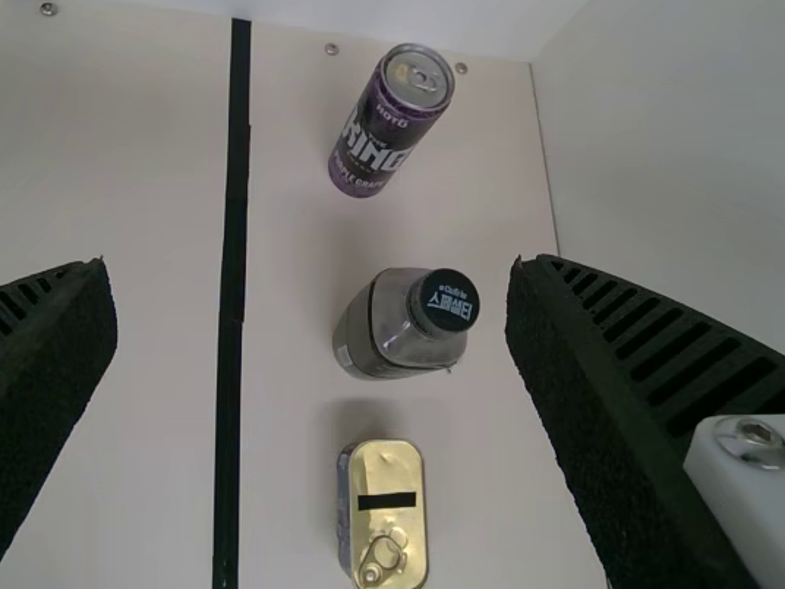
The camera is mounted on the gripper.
1. Suppose the image is mirrored top-to-bottom; is the can seen at (x=407, y=91) then positioned lower in it than the bottle seen at (x=404, y=326)?
Yes.
2. Treating the picture as a map oriented with south at the top, which is further south: the can seen at (x=407, y=91) or the bottle seen at (x=404, y=326)?
The can.
